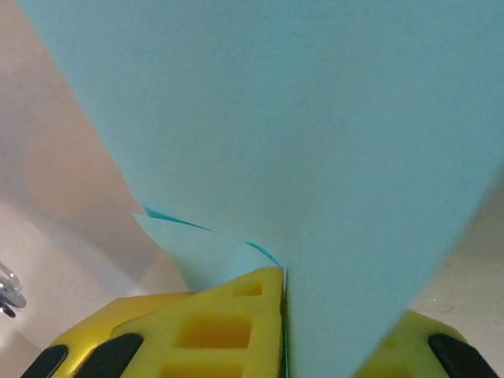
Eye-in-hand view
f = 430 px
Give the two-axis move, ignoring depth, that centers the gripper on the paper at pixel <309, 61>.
Needs 0.1 in to the right and 2.1 in up to point at the paper at pixel <309, 61>.
